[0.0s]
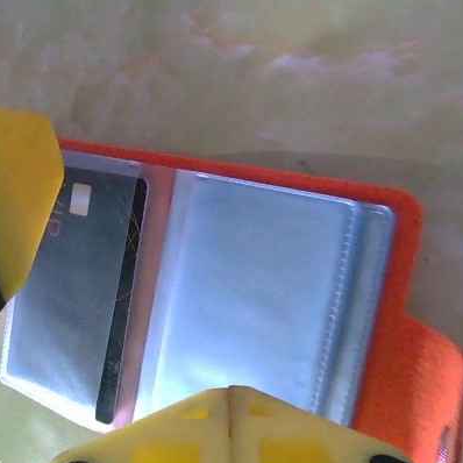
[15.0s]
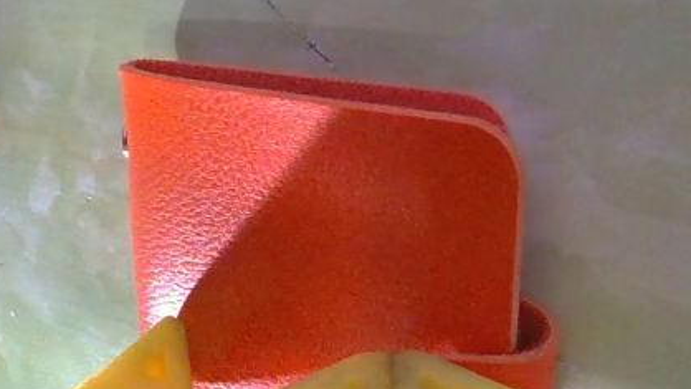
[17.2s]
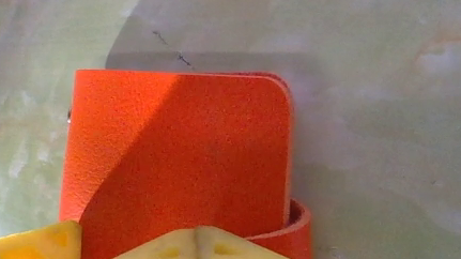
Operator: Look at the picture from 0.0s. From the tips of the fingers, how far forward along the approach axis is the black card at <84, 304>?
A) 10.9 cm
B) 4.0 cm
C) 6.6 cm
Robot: C
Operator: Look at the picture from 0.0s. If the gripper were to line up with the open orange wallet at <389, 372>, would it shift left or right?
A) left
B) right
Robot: B
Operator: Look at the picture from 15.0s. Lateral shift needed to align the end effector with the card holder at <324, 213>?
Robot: 1.0 cm left
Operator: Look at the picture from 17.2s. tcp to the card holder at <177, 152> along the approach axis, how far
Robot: 1.9 cm
